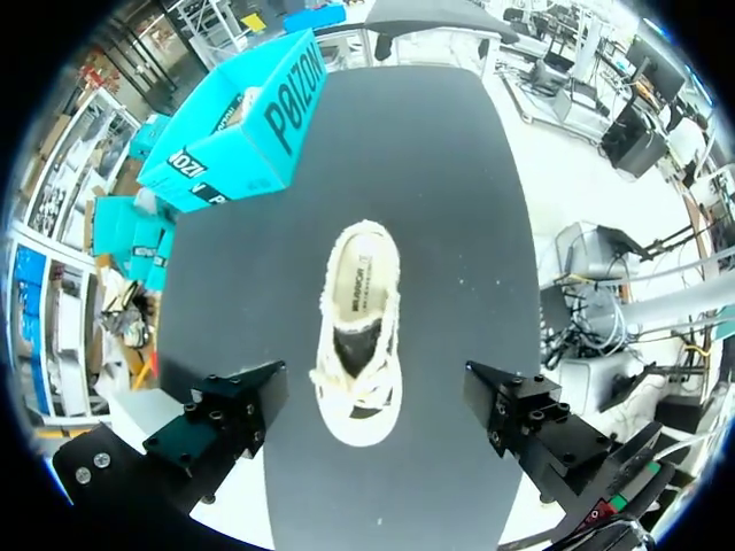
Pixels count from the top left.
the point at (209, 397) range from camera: 2.4in
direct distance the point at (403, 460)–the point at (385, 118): 21.7in
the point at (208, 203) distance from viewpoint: 14.9in
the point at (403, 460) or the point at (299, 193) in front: the point at (403, 460)
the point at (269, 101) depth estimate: 10.0in
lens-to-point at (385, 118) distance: 14.8in
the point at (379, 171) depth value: 13.7in
